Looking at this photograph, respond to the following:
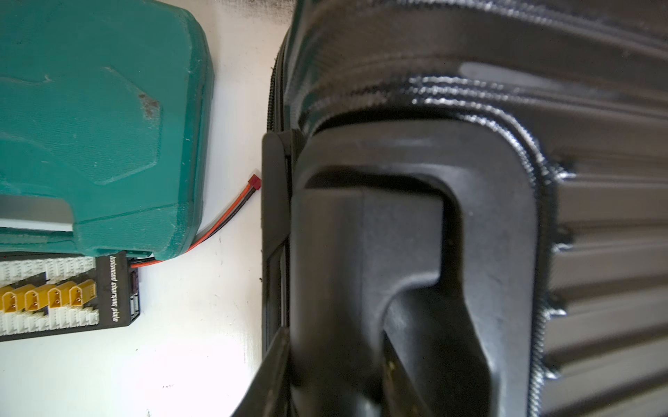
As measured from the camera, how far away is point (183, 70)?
0.179m

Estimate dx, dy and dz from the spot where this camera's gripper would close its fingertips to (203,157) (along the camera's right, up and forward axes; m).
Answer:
(-0.120, 0.093, 0.120)

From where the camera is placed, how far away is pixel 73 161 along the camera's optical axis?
0.540ft

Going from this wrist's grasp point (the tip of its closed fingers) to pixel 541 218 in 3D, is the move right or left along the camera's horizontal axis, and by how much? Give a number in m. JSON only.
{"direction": "right", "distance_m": 0.065}

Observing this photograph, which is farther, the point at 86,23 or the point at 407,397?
the point at 86,23

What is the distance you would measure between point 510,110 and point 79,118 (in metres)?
0.250

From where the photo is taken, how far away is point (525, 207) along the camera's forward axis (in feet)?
0.226

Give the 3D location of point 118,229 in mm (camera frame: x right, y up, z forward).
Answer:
(-160, -16, 174)

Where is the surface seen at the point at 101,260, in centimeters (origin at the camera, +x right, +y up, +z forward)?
(-20.2, -4.4, 20.4)

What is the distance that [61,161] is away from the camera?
0.163m

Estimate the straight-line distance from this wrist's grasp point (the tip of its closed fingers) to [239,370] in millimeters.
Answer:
224

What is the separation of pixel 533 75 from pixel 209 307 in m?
0.290

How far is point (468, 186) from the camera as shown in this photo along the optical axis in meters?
0.065

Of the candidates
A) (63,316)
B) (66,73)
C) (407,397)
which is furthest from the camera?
(63,316)

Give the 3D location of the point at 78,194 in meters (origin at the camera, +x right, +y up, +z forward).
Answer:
(-0.182, 0.008, 0.167)

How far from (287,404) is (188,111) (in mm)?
197

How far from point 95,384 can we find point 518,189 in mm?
359

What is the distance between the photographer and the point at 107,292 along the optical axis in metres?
0.207

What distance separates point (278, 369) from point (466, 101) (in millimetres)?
88

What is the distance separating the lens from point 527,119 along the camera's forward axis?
0.065 meters

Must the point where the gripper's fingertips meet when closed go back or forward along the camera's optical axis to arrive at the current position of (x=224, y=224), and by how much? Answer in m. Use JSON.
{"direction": "forward", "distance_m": 0.146}

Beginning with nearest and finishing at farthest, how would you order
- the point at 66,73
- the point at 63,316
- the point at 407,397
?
the point at 407,397, the point at 66,73, the point at 63,316

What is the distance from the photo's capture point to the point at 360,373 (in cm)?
6.3

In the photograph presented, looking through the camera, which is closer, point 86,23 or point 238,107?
point 86,23

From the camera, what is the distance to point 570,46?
0.065 m

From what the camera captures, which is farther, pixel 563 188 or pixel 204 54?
pixel 204 54

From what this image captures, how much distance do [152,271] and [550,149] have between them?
0.980ft
